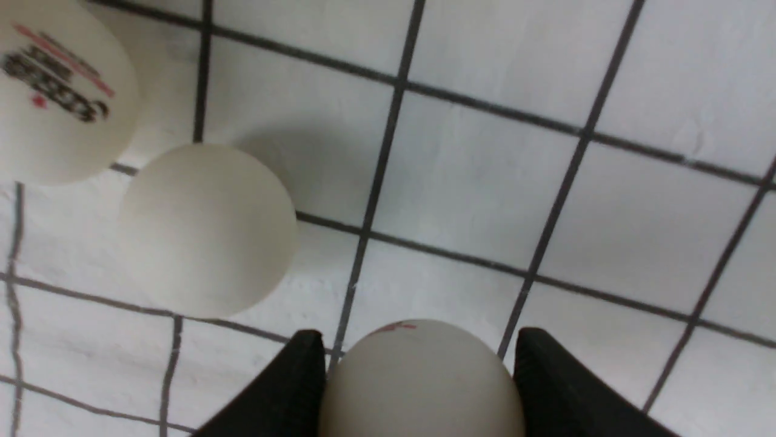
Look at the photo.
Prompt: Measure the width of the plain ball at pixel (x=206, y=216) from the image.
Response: 0.036 metres.

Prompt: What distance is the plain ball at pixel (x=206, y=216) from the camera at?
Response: 0.113 metres.

